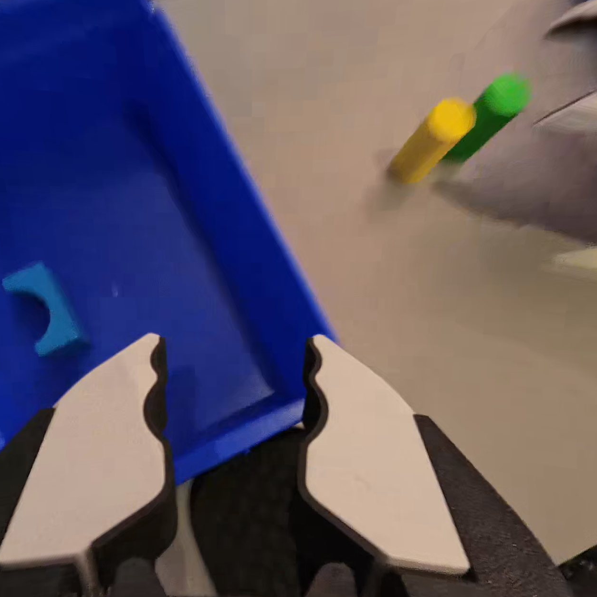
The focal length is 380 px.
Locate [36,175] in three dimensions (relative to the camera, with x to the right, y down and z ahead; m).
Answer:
(-0.211, -0.096, 0.299)

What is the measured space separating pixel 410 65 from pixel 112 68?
26.2 cm

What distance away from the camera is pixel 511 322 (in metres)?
0.36

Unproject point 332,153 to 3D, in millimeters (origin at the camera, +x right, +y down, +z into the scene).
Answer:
(25, -119, 368)

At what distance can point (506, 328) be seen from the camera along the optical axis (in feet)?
1.19

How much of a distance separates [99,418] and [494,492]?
0.08m

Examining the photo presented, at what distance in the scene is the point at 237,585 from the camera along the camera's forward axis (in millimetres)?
239

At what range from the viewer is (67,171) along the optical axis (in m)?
0.31

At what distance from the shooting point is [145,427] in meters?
0.08

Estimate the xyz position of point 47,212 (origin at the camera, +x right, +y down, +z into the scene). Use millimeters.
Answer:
(-200, -67, 294)

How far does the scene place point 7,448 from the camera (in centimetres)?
6.8

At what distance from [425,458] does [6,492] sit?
8.3 centimetres

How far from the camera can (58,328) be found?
243mm

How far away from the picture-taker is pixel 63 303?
9.93 inches

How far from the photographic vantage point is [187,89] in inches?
9.78
